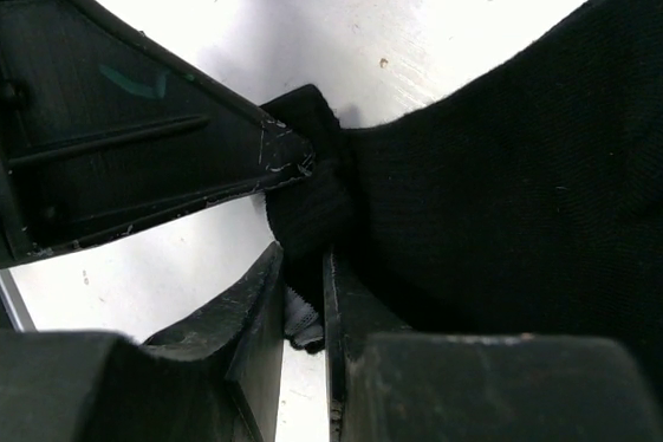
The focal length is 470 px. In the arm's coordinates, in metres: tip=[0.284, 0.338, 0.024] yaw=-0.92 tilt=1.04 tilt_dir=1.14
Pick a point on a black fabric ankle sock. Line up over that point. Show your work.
Black fabric ankle sock: at (521, 205)
Spot straight below the gripper: (323, 251)
Error right in the picture ≈ 0.065 m
Error up in the picture ≈ 0.017 m
Picture right, in the arm's axes = (cos(yaw), sin(yaw)) = (cos(-0.92), sin(-0.92)) = (0.606, -0.796)
Picture up, in the arm's axes = (-sin(yaw), cos(yaw)) = (0.796, 0.606)
Move = error right × picture right + error up × picture up = 0.065 × (0.606, -0.796) + 0.017 × (0.796, 0.606) = (0.053, -0.041) m
New position = tip + move = (0.284, 0.338) + (0.053, -0.041) = (0.337, 0.297) m
Distance to move = √(0.053² + (-0.041)²) = 0.067 m
Lined up to begin with (within 0.02 m)? 0.067 ≥ 0.02, so no
